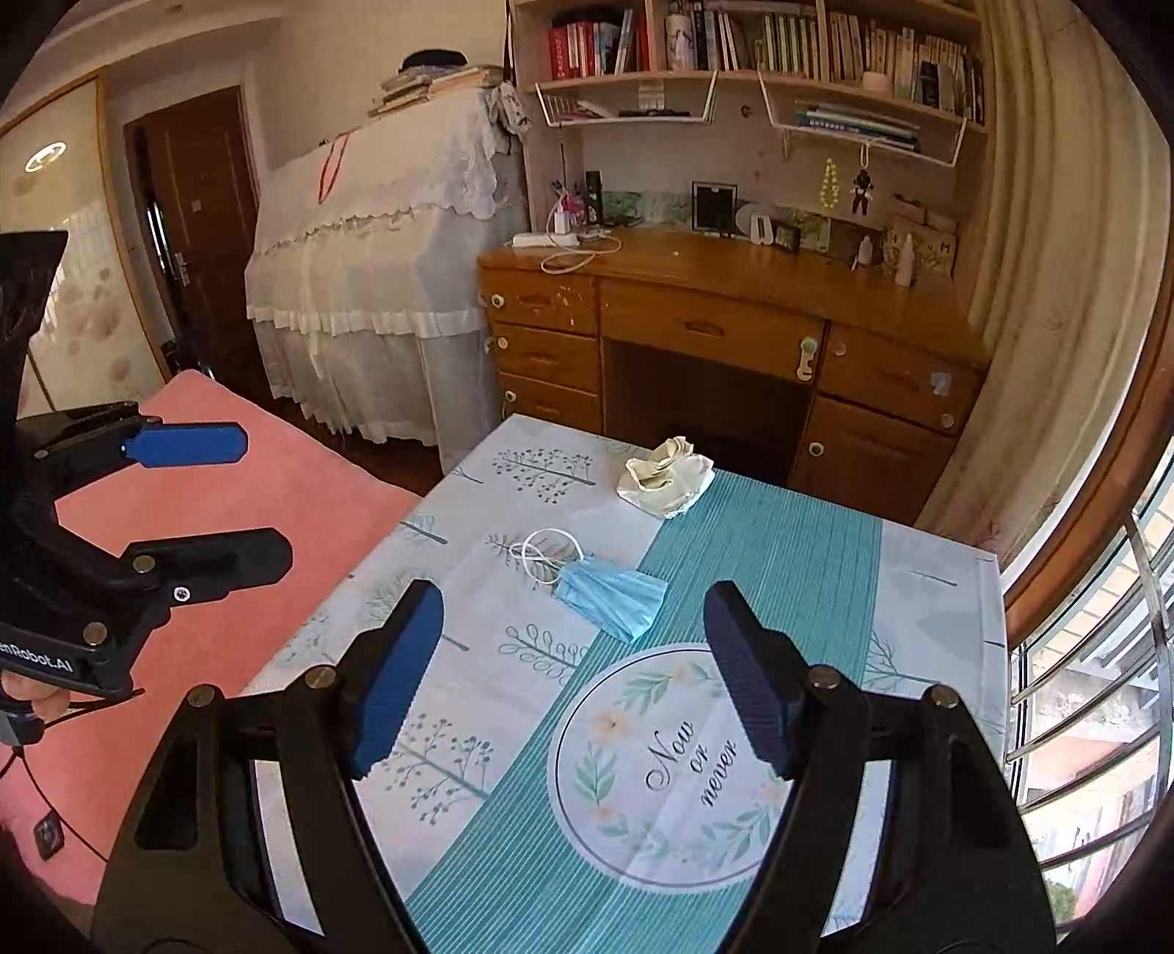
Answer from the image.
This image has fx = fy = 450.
Between the blue face mask near (617, 597) and the white tissue near (662, 485), the more distant from the lens is the white tissue.
The width across the white tissue near (662, 485) works out to 8 centimetres.
distance from the white tissue near (662, 485) to the blue face mask near (617, 597) is roughly 12 centimetres
